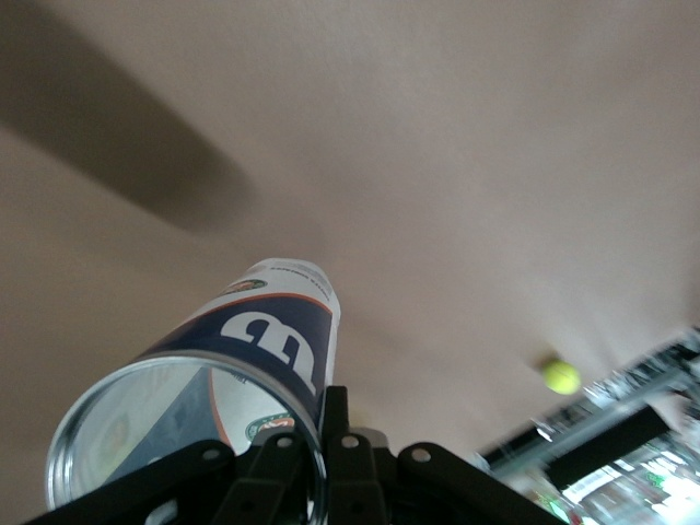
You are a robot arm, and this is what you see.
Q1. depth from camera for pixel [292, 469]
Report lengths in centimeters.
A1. About 10.6 cm.

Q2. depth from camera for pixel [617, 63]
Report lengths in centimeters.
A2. About 40.1 cm.

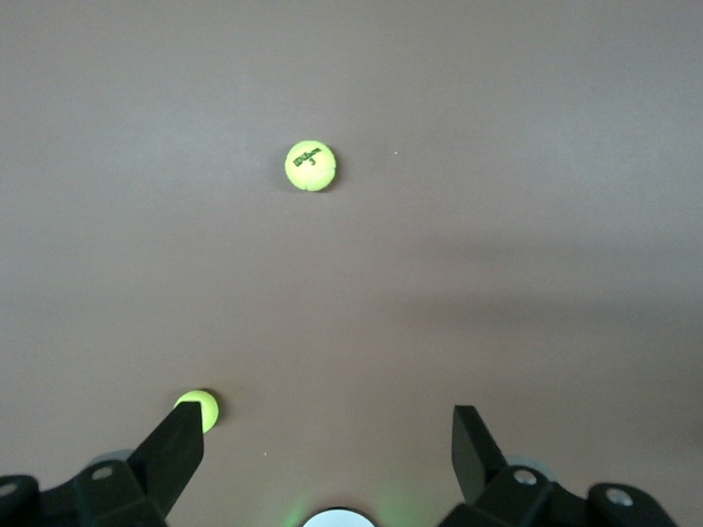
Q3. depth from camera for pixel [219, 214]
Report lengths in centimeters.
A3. About 63.9 cm.

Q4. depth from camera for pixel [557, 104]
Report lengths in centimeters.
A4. About 60.5 cm.

